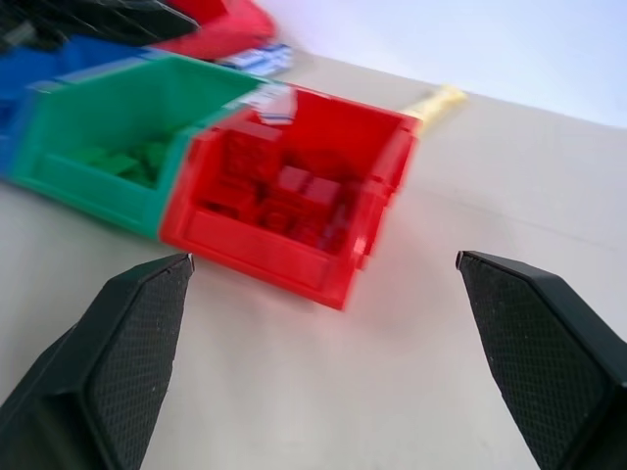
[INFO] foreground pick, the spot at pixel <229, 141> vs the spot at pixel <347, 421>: spot at pixel <347, 421>
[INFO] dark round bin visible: N.
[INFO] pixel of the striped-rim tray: No striped-rim tray visible.
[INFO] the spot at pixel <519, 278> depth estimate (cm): 8
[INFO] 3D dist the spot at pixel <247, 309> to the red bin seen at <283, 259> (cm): 4
